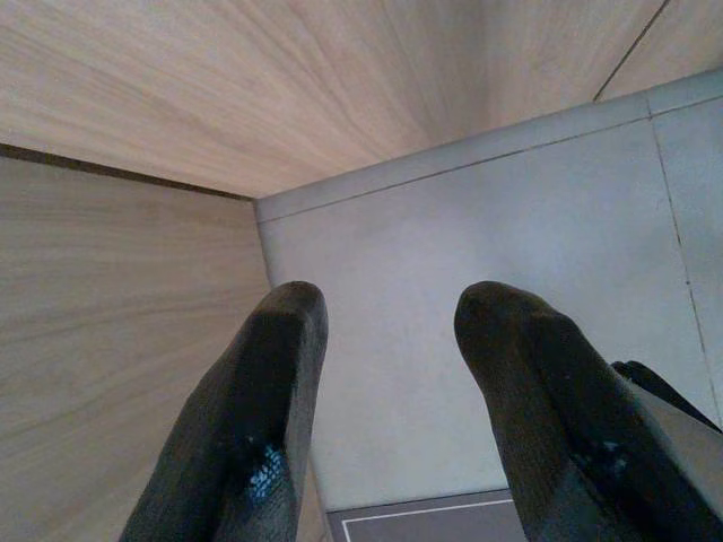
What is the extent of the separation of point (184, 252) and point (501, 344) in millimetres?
515

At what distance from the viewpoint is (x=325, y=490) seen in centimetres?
77.1

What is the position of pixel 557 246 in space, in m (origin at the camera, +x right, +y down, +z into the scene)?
(0.271, -0.033, 0.645)

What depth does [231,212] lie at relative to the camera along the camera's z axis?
26.37 inches

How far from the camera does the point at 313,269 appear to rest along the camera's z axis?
0.74 m

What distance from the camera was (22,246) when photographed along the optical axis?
35.5 cm

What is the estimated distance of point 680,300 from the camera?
61.2 cm

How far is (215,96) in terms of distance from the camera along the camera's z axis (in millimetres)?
329

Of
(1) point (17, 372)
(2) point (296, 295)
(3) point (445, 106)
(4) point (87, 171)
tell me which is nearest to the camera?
(2) point (296, 295)

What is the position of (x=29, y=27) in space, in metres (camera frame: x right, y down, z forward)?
(-0.157, -0.114, 0.215)

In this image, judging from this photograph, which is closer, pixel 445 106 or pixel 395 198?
pixel 445 106

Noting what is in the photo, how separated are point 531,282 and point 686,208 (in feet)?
0.72

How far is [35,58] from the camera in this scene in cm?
23.8

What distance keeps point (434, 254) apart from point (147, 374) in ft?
1.37

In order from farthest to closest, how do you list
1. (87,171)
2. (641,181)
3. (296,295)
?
(641,181) → (87,171) → (296,295)

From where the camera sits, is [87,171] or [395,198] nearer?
[87,171]

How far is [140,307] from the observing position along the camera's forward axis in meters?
0.46

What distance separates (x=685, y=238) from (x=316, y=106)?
52.4 cm

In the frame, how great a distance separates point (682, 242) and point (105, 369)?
2.287 ft

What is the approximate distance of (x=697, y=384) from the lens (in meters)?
0.61

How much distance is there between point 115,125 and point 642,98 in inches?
24.63

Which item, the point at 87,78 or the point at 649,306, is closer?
the point at 87,78

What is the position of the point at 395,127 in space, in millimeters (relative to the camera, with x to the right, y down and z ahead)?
(34, -160, 513)
